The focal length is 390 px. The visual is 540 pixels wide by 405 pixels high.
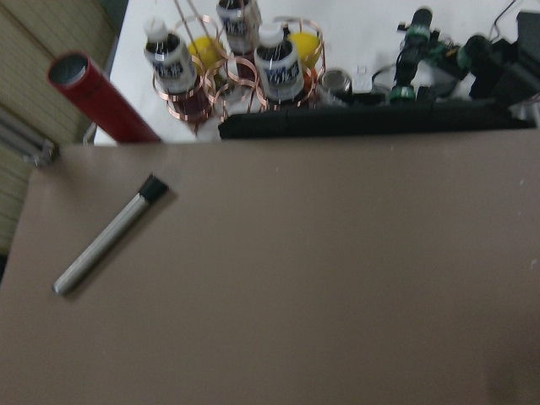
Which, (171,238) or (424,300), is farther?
(171,238)

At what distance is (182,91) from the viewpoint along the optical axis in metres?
0.634

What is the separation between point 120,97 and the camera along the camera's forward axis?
57.7 centimetres

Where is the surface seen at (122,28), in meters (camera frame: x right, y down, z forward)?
(-0.323, -0.383, 0.866)

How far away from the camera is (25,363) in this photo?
0.510m

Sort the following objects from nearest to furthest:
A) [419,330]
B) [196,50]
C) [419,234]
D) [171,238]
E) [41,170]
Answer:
[419,330] → [419,234] → [171,238] → [41,170] → [196,50]

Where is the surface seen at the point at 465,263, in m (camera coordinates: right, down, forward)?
(0.232, 0.072, 0.466)

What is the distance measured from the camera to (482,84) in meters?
0.587

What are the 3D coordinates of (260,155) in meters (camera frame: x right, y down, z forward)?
(-0.013, -0.067, 0.564)

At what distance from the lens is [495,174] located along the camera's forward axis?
49.6cm

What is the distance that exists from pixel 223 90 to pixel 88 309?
43.6cm

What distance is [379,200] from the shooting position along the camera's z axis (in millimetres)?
511

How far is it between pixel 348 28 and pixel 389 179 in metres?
0.428

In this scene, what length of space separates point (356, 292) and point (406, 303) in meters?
0.059

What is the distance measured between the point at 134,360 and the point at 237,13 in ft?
1.749

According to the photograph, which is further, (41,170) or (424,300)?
(41,170)

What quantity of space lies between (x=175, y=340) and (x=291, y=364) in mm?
147

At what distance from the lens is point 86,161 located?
608mm

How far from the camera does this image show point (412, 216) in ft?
1.627

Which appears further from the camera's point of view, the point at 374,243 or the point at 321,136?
the point at 321,136

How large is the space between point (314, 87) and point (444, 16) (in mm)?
336

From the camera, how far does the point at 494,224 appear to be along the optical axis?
1.558 feet

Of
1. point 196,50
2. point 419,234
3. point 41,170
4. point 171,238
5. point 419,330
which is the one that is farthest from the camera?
point 196,50
